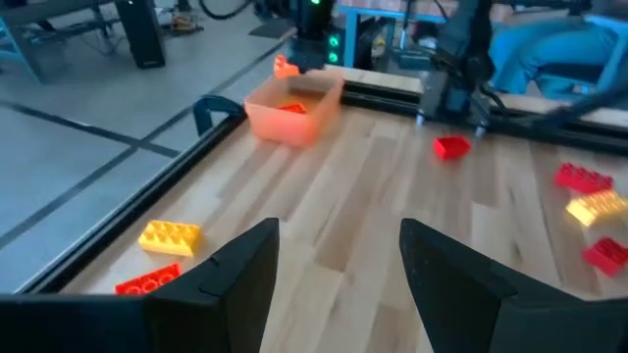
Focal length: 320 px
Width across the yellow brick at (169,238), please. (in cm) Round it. 4 cm
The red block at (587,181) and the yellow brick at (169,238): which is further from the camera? The red block
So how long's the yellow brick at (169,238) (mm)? 68 mm
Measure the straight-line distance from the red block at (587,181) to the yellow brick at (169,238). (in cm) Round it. 57 cm
